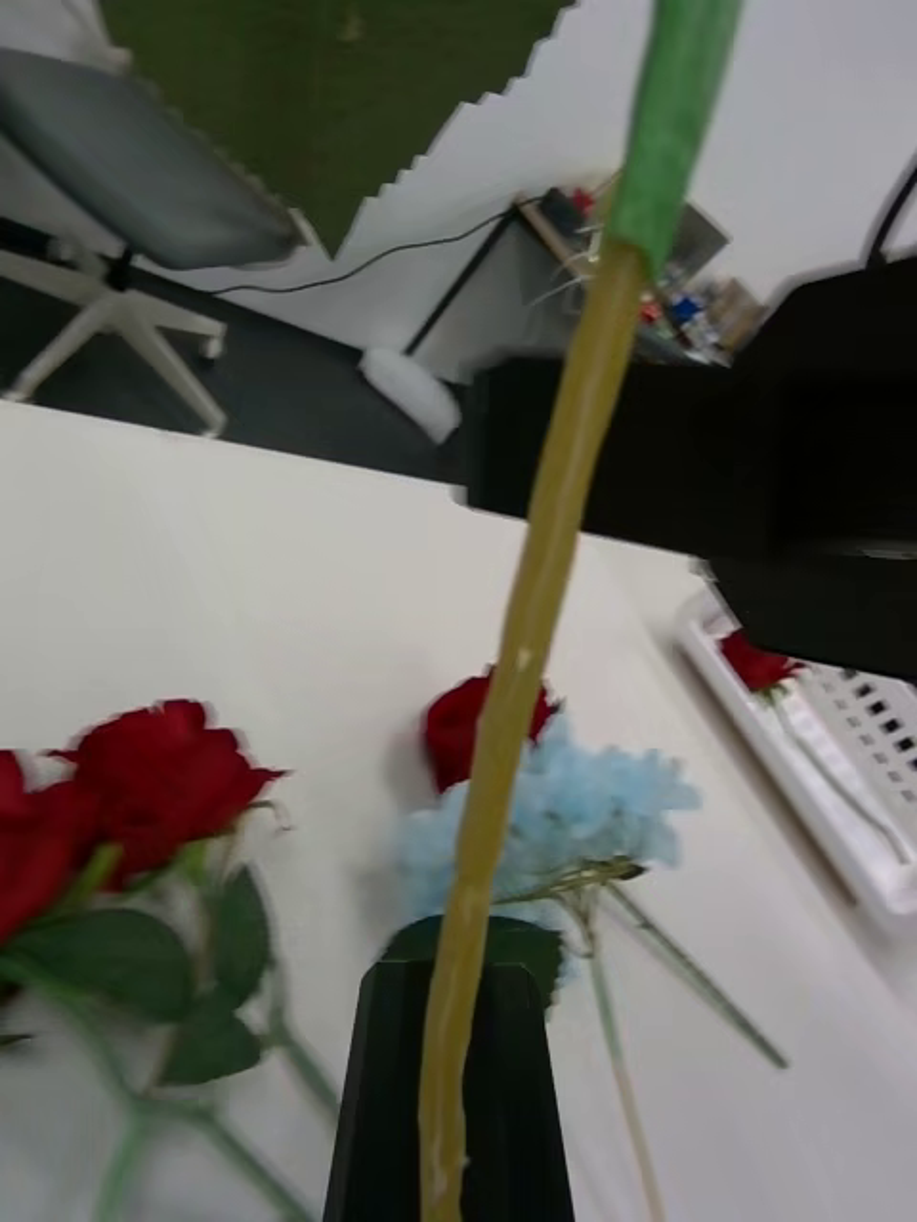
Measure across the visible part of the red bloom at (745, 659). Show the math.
Physical size ≈ 7.1 cm
Edge pixels: (719, 645), (781, 679)
Apparent size = sqrt((781 - 719)^2 + (679 - 645)^2) = 71 px
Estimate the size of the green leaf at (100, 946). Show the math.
Physical size ≈ 5.5 cm
Edge pixels: (47, 924), (191, 985)
Apparent size = sqrt((191 - 47)^2 + (985 - 924)^2) = 156 px
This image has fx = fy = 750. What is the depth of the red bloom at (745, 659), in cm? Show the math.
Distance from the camera = focal length * physical size / apparent size = 750 * 7.1 / 71 = 75.0 cm
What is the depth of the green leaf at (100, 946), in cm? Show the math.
Distance from the camera = focal length * physical size / apparent size = 750 * 5.5 / 156 = 26.4 cm
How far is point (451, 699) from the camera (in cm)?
46.0
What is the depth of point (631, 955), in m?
0.470
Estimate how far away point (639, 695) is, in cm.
68.9
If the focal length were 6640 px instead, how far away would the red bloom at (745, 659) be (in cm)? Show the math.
Distance from the camera = focal length * physical size / apparent size = 6640 * 7.1 / 71 = 664.0 cm
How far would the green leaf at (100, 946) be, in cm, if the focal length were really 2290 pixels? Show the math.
Distance from the camera = focal length * physical size / apparent size = 2290 * 5.5 / 156 = 80.7 cm
